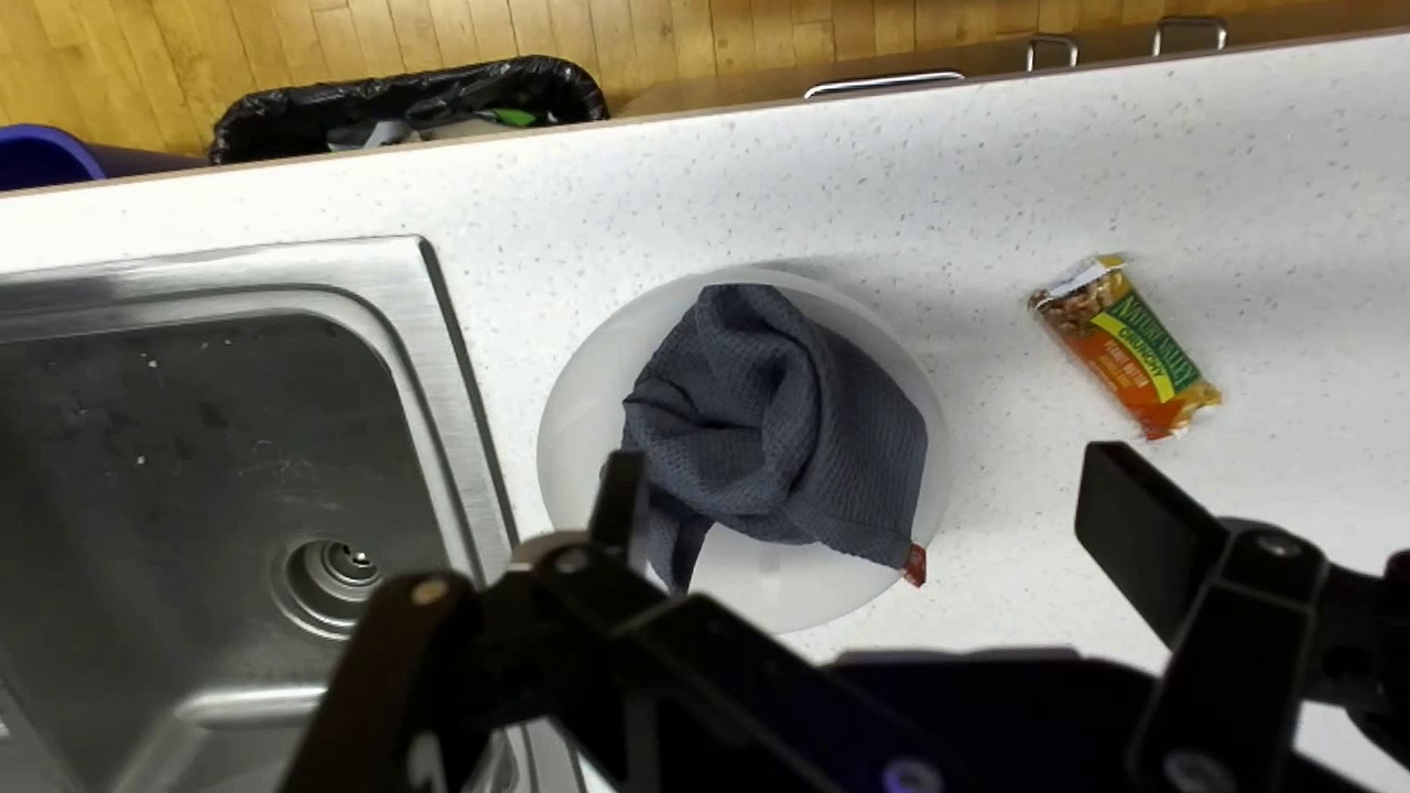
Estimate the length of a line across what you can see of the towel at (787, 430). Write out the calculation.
True size ~ 15.6 cm
Edges: (621, 446), (923, 417)
Size in pixels = sqrt((923 - 621)**2 + (446 - 417)**2) = 303 px
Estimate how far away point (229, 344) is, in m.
0.56
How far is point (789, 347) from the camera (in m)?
0.37
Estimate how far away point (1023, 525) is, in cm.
49.0
